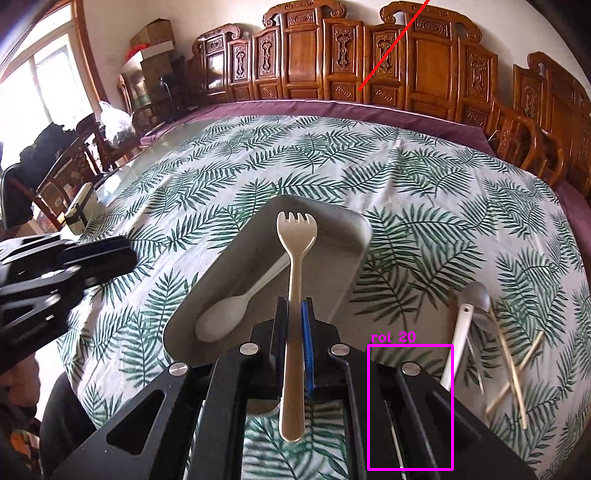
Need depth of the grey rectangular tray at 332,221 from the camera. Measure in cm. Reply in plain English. Along the camera's viewing axis, the grey rectangular tray at 332,221 is 24.7 centimeters out.
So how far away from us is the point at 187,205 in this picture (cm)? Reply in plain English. The distance from the camera to the point at 187,205 comes out to 36.9 centimeters.
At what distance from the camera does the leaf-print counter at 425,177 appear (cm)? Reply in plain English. Measured from the camera, the leaf-print counter at 425,177 is 33.6 centimeters away.
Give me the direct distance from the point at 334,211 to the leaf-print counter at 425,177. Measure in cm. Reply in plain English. A straight line from the point at 334,211 to the leaf-print counter at 425,177 would be 22.7 centimeters long.
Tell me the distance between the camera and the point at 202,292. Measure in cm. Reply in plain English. From the viewpoint of this photo, the point at 202,292 is 20.0 centimeters away.
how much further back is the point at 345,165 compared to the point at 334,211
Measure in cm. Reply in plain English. Relative to the point at 334,211, the point at 345,165 is further back by 13.8 centimeters.
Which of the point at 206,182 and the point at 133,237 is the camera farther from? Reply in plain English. Of the two, the point at 206,182 and the point at 133,237, the farther is the point at 206,182.
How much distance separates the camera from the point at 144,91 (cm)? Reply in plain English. The distance from the camera to the point at 144,91 is 116.8 centimeters.
